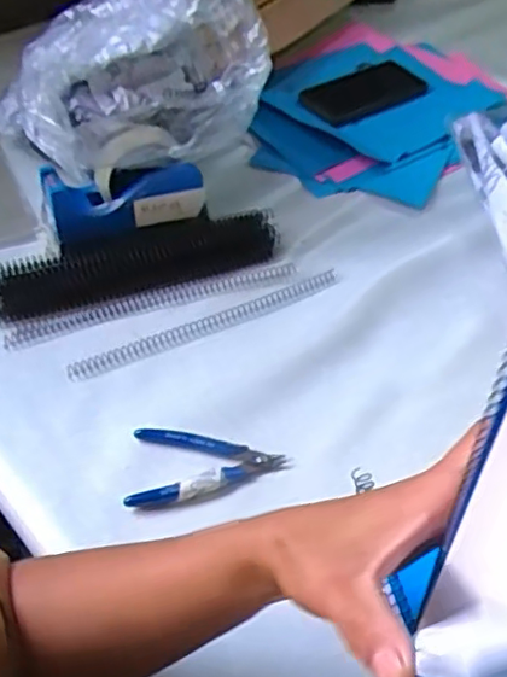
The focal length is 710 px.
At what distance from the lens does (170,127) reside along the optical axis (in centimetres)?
66.3

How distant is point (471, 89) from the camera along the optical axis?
0.983 metres

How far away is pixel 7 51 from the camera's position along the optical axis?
3.323 ft

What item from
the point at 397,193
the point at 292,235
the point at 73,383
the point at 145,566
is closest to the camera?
the point at 145,566

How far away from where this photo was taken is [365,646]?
234 mm

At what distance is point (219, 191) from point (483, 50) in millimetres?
610

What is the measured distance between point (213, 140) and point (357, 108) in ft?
1.091

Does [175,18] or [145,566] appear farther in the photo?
[175,18]

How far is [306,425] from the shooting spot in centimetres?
60.3

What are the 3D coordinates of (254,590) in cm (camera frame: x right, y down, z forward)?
(0.0, 11.7, 32.4)

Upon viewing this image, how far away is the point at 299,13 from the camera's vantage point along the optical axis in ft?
3.369

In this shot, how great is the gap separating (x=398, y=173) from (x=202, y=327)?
1.138ft

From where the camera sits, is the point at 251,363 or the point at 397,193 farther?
the point at 397,193

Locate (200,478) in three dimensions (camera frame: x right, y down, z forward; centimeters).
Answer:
(-4.0, 10.8, 54.4)

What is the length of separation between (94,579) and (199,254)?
400mm

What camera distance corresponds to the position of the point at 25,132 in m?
0.787

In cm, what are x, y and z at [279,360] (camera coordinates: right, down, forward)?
(2.4, 2.0, 64.8)

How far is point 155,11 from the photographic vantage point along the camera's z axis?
66.9 centimetres

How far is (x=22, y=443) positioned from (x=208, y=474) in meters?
0.161

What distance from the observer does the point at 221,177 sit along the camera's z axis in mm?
830

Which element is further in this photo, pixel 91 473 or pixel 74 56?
pixel 74 56

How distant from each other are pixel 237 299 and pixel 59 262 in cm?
17.4

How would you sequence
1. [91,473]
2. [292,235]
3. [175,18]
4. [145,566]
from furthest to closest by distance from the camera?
[292,235], [175,18], [91,473], [145,566]
